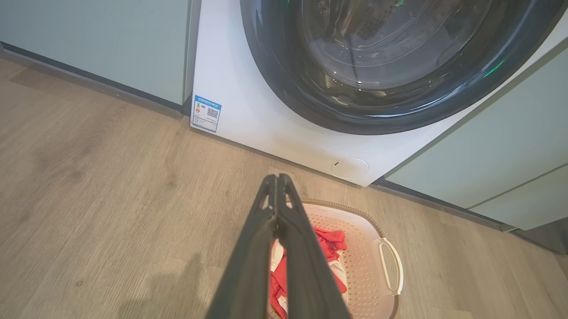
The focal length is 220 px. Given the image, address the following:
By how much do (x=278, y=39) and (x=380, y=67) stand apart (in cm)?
21.3

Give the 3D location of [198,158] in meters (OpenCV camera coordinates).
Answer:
(-0.237, 0.014, 0.608)

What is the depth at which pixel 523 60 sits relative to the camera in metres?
0.335

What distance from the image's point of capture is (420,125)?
1.531 ft

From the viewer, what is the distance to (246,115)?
564 millimetres

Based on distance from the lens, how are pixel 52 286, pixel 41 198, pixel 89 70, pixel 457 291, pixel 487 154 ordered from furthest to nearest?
pixel 457 291 > pixel 487 154 > pixel 89 70 > pixel 41 198 > pixel 52 286

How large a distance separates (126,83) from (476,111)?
856 mm

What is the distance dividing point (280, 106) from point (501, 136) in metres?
0.574

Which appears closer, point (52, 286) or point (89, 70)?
point (52, 286)

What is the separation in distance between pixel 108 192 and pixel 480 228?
1.361 m

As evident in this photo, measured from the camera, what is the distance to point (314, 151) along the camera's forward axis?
635mm

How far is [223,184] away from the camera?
0.589 m

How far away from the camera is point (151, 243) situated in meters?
0.446

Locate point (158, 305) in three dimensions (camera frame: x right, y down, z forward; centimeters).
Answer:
(-23.0, 28.0, 38.9)

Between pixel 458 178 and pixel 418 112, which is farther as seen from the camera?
pixel 458 178

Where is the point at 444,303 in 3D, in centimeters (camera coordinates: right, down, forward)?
(49.9, 46.6, 64.4)

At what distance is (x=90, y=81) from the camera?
624 mm

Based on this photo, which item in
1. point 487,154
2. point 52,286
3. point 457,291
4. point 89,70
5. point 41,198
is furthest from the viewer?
point 457,291

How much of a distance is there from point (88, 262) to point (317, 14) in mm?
623

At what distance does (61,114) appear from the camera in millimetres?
540

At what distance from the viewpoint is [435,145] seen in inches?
23.08

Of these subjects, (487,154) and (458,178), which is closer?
(487,154)

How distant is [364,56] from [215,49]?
297mm
